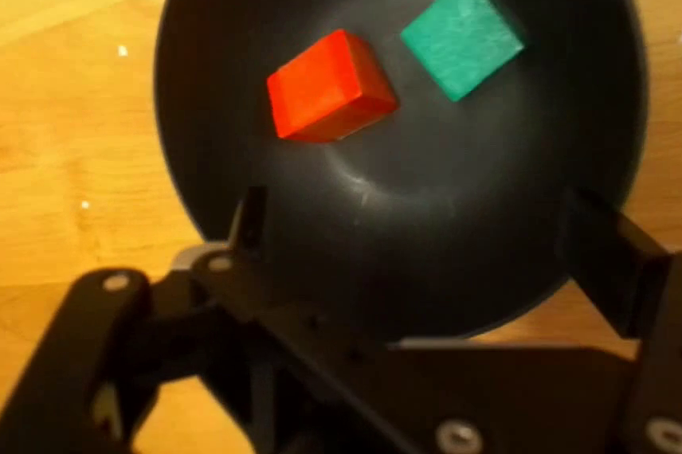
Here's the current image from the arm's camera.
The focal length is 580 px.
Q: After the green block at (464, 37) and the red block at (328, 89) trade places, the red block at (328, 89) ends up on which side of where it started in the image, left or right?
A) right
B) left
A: A)
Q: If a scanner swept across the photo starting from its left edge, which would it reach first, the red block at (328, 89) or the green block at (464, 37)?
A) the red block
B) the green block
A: A)
